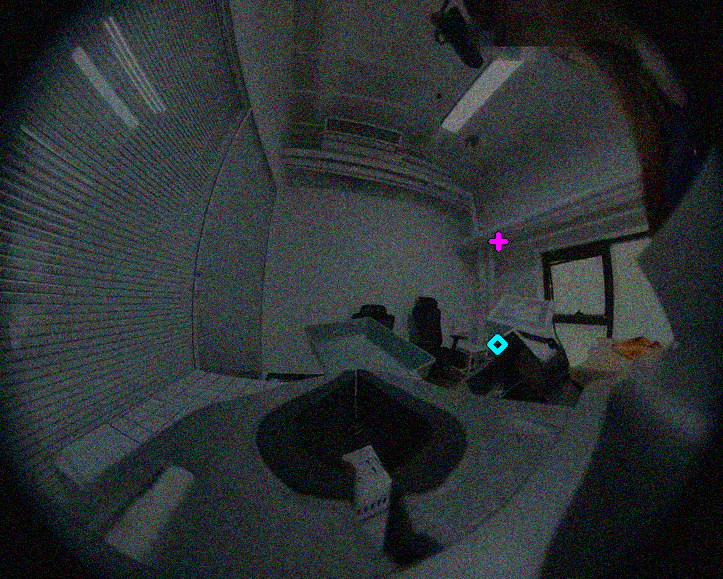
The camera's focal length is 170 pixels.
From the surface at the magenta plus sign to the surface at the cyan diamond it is 2.80m.
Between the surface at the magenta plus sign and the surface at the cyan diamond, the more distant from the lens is the surface at the magenta plus sign.
